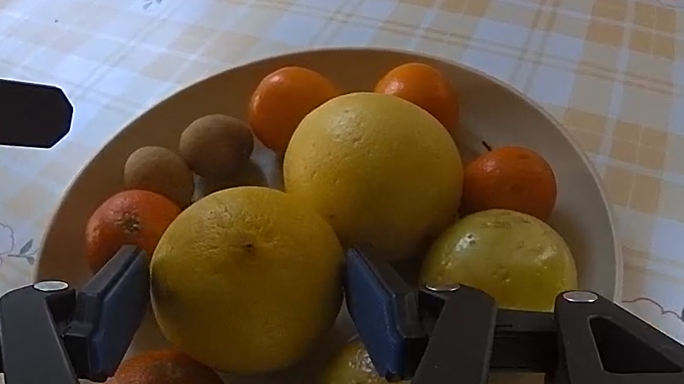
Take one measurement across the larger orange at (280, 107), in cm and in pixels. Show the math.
Actual size ≈ 3.4 cm
Edges: (255, 134), (314, 71)
Apparent size = √((314 - 255)² + (134 - 71)²) = 86 px
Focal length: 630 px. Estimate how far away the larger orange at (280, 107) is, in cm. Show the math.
Depth = focal length × actual size / apparent size = 630 × 3.4 / 86 = 24.9 cm
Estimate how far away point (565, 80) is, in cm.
26.7
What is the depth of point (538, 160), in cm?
19.2
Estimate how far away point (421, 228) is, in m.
0.179
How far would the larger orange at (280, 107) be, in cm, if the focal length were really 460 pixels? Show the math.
Depth = focal length × actual size / apparent size = 460 × 3.4 / 86 = 18.2 cm
